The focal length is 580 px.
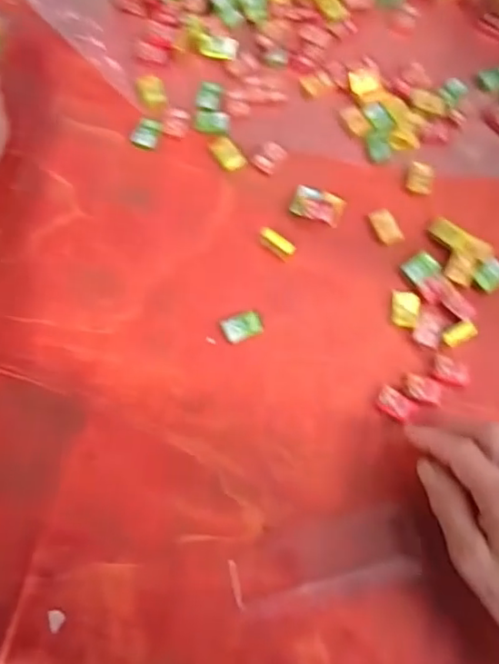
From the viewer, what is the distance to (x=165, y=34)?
1.520 feet

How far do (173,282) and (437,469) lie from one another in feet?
0.739

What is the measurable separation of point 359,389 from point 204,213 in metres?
0.179

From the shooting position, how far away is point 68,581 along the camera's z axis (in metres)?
0.384

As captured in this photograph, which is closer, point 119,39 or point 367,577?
point 367,577

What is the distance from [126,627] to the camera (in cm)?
37.9

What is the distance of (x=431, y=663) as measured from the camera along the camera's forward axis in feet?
1.243

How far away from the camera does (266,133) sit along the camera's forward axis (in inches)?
18.18

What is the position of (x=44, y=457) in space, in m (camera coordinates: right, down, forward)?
(-0.140, 0.085, 0.398)

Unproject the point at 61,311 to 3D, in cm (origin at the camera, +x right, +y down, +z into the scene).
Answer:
(-13.9, -1.6, 42.6)

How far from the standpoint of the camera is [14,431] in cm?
40.1

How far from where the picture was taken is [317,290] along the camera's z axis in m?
0.433

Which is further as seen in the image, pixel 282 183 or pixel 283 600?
pixel 282 183

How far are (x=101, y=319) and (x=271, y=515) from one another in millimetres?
185

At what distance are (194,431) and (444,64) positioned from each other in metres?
0.379

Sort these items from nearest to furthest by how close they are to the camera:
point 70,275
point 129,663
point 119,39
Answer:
point 129,663 < point 70,275 < point 119,39

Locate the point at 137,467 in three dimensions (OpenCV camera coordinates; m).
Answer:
(-0.076, 0.092, 0.401)

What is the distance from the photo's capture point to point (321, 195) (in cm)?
44.9

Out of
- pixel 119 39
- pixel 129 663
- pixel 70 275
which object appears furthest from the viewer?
pixel 119 39

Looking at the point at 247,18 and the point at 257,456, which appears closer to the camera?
the point at 257,456

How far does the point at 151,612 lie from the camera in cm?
38.0

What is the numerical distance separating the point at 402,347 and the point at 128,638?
0.873ft

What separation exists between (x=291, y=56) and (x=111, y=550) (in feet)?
1.342
